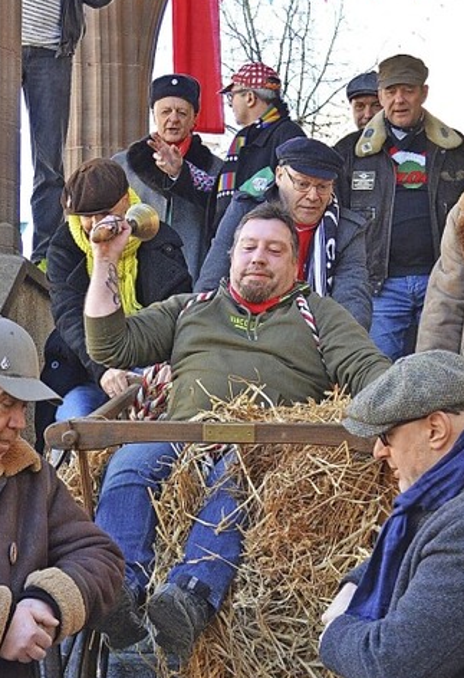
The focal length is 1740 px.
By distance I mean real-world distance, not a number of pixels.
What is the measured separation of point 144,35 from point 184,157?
19.8 ft

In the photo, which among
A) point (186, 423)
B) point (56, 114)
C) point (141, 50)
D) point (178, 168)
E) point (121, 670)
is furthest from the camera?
point (141, 50)

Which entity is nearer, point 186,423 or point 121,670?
point 186,423

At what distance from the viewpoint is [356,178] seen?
7.38 meters

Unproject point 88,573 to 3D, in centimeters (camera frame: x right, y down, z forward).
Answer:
(-29, 48, 356)

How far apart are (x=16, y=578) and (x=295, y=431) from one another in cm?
94

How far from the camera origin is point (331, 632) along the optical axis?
3.22 meters

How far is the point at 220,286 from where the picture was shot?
17.5 feet

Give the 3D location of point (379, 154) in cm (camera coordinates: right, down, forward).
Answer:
(63, -78, 738)

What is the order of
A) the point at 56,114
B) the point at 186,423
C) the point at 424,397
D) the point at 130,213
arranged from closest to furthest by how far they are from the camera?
1. the point at 424,397
2. the point at 186,423
3. the point at 130,213
4. the point at 56,114

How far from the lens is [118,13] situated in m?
12.9

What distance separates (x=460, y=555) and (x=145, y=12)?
10611 millimetres

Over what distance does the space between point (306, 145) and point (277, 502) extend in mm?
1701

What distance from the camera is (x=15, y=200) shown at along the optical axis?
7.42m

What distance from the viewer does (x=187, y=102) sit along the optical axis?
23.5 ft

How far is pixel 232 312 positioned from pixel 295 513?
3.11 ft

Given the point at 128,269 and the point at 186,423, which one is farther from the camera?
the point at 128,269

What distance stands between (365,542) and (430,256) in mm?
2992

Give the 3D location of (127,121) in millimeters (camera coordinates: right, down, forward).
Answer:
(-766, -1590, 12694)

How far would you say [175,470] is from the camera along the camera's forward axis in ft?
15.1

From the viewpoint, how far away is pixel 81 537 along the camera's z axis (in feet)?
12.0

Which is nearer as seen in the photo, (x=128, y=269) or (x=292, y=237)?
(x=292, y=237)

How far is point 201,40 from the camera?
53.6 feet
